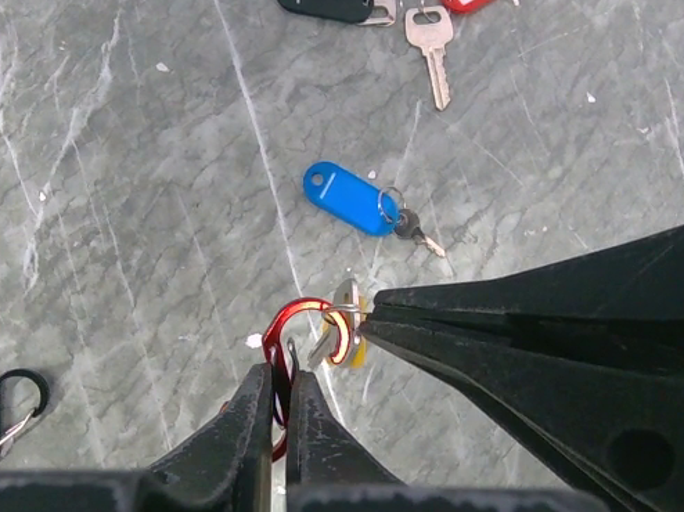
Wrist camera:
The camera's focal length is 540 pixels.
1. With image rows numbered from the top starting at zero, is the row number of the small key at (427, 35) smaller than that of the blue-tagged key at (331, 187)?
yes
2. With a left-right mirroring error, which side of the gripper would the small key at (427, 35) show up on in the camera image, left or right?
left
